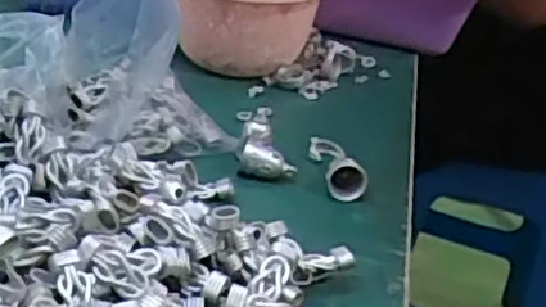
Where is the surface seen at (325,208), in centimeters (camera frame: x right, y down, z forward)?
(3.3, 3.5, 51.3)

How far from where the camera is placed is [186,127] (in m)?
0.549

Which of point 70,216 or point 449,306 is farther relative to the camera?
point 449,306

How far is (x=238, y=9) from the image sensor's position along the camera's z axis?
62.1cm

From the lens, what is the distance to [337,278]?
44.2 centimetres

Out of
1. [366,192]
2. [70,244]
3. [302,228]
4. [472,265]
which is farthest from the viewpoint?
[472,265]

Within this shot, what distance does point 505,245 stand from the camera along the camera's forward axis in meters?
1.537

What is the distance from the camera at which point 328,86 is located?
0.681 meters

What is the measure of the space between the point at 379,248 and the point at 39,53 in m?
0.270

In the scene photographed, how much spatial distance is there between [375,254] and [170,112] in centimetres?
17.1

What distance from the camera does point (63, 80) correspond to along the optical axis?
56.5cm

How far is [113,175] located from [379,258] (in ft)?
0.533

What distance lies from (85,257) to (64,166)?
0.081m

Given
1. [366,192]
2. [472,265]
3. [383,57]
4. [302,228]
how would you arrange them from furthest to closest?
[472,265]
[383,57]
[366,192]
[302,228]

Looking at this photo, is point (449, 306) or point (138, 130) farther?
point (449, 306)

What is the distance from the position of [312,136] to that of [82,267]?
0.262 metres

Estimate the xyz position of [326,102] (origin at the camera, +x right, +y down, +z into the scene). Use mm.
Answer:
(44, -43, 662)

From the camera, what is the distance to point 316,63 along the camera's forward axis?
0.707m

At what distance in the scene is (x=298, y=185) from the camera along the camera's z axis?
0.532m

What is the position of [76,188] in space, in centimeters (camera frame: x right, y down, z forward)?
(-10.2, 1.8, 40.1)

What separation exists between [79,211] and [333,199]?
0.679 ft

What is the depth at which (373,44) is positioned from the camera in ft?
2.554
